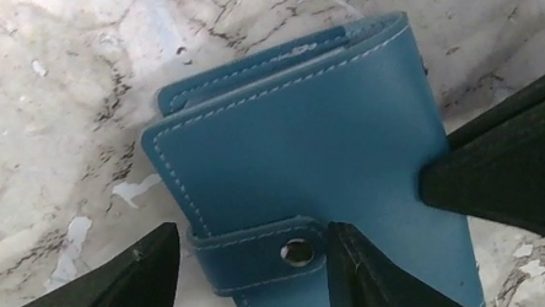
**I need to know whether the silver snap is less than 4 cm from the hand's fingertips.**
yes

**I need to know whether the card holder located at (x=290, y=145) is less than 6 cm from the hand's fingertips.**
yes

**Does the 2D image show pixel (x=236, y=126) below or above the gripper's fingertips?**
above

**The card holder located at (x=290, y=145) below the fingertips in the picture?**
no

